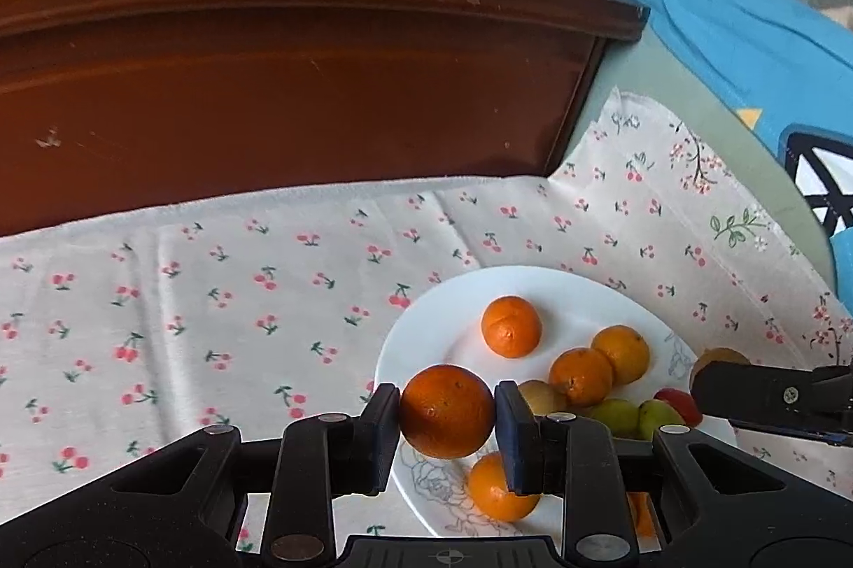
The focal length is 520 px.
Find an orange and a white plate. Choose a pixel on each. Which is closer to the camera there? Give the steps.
Orange: at (444, 403), depth ≈ 14.0 cm
White plate: at (436, 330), depth ≈ 27.5 cm
Depths: 14.0 < 27.5
Answer: orange
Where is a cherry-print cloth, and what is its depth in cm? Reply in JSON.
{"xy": [48, 359], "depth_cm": 20.2}
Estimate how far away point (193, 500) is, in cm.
6.9
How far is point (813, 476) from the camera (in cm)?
26.0
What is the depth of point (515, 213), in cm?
38.7
